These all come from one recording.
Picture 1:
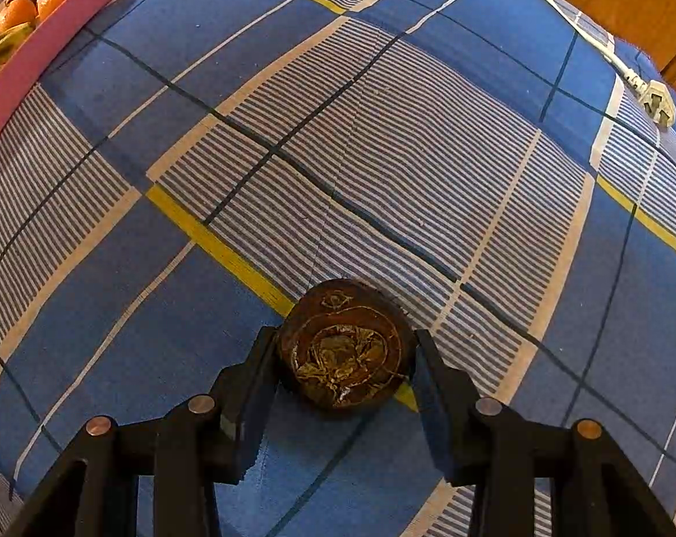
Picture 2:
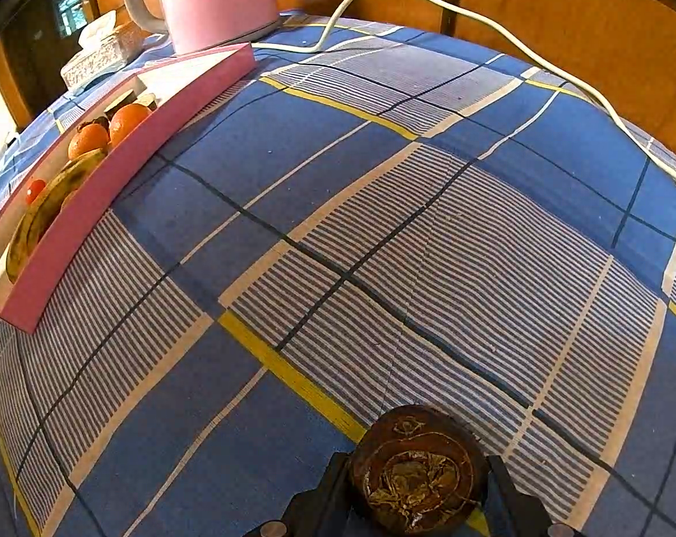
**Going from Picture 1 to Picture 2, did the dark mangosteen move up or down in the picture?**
down

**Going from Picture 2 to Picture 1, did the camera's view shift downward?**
yes

